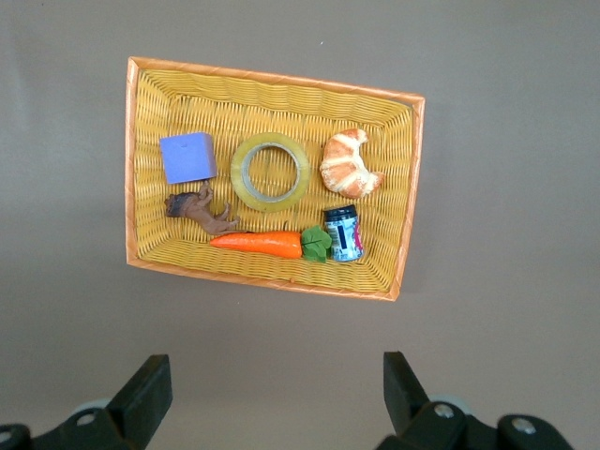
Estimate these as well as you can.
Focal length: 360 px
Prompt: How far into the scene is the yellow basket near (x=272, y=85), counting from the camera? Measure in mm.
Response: It's roughly 469 millimetres from the lens.

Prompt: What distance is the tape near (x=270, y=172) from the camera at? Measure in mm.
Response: I'd estimate 544 millimetres.

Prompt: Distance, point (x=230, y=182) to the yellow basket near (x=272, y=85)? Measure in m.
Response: That's roughly 0.156 metres.

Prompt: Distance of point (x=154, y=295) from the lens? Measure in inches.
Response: Estimated at 22.8 inches.

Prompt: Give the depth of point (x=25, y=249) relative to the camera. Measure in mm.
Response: Depth: 572 millimetres.

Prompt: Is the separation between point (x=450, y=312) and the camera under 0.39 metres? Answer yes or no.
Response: no

